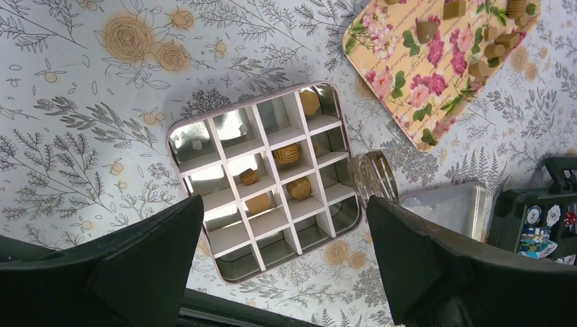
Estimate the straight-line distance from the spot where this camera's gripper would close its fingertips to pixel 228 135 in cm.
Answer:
20.0

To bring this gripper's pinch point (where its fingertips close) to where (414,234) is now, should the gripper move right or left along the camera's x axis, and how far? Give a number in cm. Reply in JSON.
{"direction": "right", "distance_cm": 4.3}

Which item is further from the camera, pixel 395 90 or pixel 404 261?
pixel 395 90

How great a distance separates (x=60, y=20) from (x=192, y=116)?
0.458ft

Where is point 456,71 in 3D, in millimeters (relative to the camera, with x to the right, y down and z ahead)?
(244, -139, 424)

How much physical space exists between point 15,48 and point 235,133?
0.207 m

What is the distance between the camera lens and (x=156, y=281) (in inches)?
3.87

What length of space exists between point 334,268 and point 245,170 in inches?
8.14

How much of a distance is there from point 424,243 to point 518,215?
1.718 ft

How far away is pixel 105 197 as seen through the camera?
0.305 meters

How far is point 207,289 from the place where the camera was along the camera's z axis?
368 millimetres

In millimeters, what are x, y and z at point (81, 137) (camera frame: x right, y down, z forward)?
(-205, -29, 286)

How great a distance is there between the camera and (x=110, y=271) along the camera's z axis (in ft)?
0.240

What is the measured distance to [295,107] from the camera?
310 millimetres

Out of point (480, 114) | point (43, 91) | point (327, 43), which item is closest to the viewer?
point (43, 91)

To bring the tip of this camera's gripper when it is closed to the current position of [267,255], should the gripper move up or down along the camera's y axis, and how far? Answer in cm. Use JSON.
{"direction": "down", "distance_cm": 8.7}

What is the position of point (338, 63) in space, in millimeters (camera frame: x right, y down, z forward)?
(60, -128, 362)

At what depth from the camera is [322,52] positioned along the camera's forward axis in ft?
1.154

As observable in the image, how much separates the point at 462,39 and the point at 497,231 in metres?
0.338

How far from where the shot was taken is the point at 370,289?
0.464 metres

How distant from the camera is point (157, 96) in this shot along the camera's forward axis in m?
0.301

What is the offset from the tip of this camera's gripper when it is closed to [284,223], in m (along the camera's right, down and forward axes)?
(-0.003, 0.044, 0.175)

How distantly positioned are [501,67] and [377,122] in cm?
24.5

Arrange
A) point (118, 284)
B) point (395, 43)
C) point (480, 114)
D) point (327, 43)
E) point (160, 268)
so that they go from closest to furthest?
point (118, 284), point (160, 268), point (327, 43), point (395, 43), point (480, 114)

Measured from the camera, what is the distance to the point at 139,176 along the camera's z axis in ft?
1.024

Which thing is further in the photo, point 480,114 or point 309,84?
point 480,114

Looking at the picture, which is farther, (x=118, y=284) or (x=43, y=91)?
(x=43, y=91)
